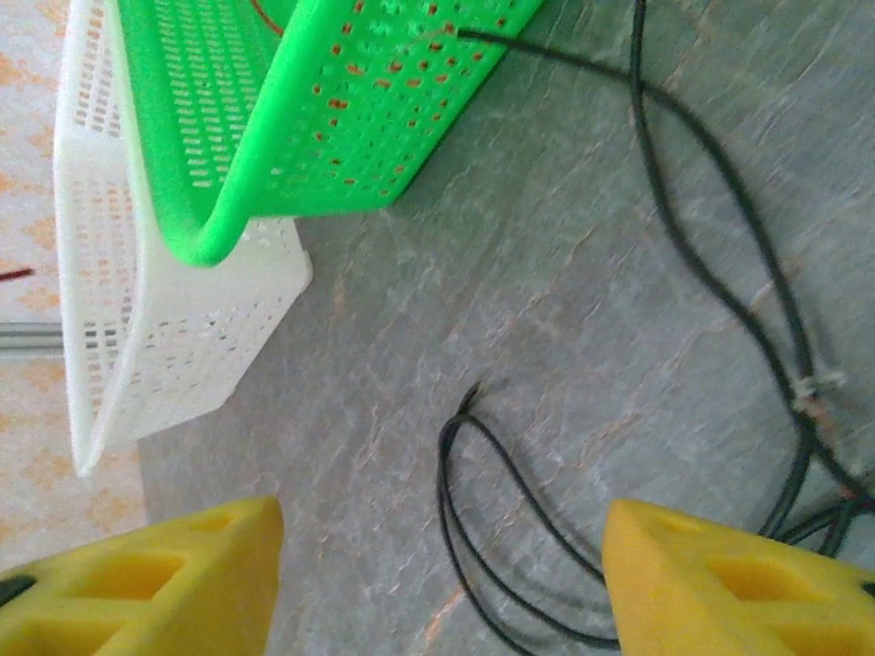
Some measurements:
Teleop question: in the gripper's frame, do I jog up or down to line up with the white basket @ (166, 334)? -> down
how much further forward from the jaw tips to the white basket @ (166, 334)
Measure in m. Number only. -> 0.167
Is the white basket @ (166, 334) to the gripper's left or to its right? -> left
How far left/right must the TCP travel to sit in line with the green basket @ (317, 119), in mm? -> 40 left
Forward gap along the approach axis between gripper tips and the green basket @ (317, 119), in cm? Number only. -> 11.2
